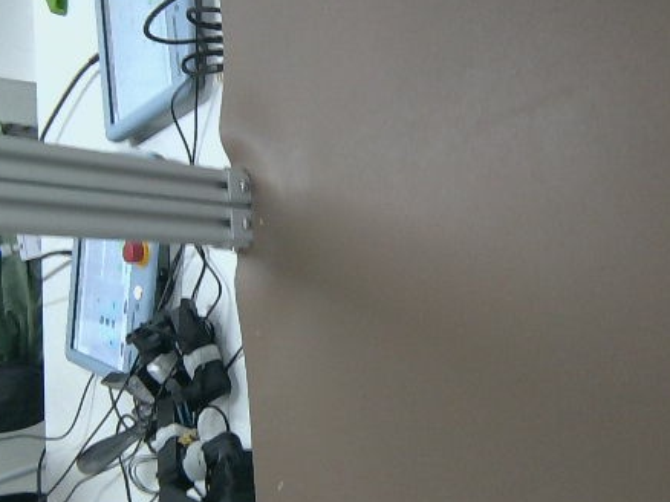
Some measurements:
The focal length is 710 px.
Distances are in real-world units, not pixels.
the spot at pixel (253, 270)–the spot at pixel (87, 360) distance ... 50 centimeters
camera depth of the spot at pixel (181, 241) ... 59 centimeters
the spot at pixel (566, 314) depth estimate ... 41 centimeters
d_depth(the spot at pixel (130, 141), the spot at pixel (253, 270)) ... 37 centimeters
Distance (the spot at pixel (130, 141), the spot at pixel (181, 241)) ... 46 centimeters
estimated 3D distance, the spot at pixel (566, 314) to the spot at pixel (667, 384) ... 7 centimeters
